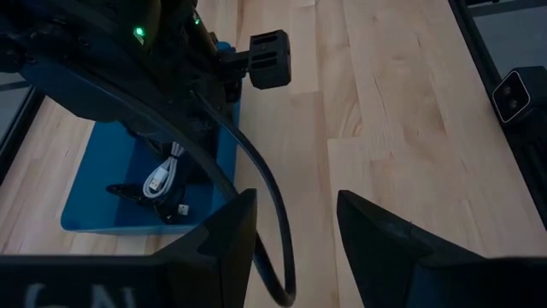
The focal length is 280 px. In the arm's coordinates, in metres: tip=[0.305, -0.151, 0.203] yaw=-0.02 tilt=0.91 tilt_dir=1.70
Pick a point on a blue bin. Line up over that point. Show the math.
Blue bin: pixel (120, 162)
Where the gripper would land: (323, 280)
Offset right in the picture ≈ -0.275 m
Offset up in the picture ≈ 0.161 m
Picture right, in the arm's axes = (cos(yaw), sin(yaw)) = (cos(-0.02), sin(-0.02)) = (1.000, -0.020)
Picture up, in the arm's axes = (-sin(yaw), cos(yaw)) = (0.020, 1.000)
Move = offset right × picture right + offset up × picture up = -0.275 × (1.000, -0.020) + 0.161 × (0.020, 1.000) = (-0.272, 0.167) m
Target = tip + move = (0.305, -0.151) + (-0.272, 0.167) = (0.033, 0.016) m
Length of the move = √((-0.272)² + 0.167²) = 0.319 m
Lined up before the move (within 0.02 m)? 0.319 ≥ 0.02, so no
